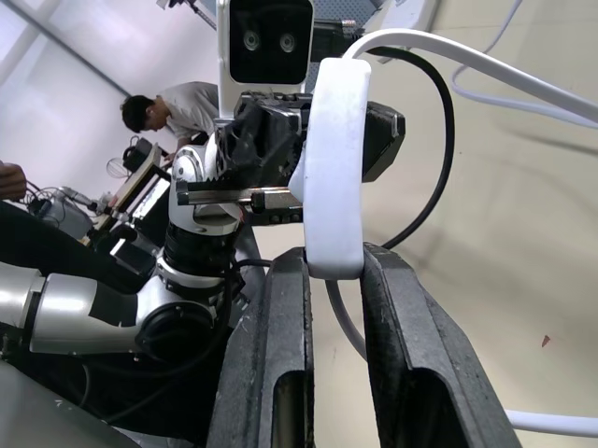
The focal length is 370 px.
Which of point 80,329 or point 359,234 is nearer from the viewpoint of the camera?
point 359,234

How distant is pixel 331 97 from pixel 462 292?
21.4cm

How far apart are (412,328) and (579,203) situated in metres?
0.229

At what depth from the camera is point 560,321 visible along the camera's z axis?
0.660 ft

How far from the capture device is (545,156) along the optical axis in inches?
10.39

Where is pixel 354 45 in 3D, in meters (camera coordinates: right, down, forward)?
(0.019, -0.056, 0.115)

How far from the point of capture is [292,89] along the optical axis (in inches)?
7.75

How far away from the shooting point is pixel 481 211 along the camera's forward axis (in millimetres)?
281

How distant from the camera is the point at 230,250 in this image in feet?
1.080

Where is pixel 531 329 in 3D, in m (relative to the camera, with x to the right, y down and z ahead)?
(0.136, 0.061, 0.210)

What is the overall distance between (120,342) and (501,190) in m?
0.334

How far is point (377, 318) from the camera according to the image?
72 mm

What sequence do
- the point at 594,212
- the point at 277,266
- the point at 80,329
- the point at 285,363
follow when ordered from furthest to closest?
the point at 80,329 → the point at 594,212 → the point at 277,266 → the point at 285,363

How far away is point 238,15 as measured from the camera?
17.1 cm

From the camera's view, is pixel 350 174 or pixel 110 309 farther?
pixel 110 309

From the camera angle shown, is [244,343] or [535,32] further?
[535,32]

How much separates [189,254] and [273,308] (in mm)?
262

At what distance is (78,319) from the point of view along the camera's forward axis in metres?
0.298

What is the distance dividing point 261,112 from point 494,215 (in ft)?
0.681

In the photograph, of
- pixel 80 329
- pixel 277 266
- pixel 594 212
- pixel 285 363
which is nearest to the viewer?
pixel 285 363

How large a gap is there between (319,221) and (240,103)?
0.355ft

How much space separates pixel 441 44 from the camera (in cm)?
11.4

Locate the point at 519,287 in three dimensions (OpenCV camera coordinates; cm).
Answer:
(14.1, 4.0, 22.9)
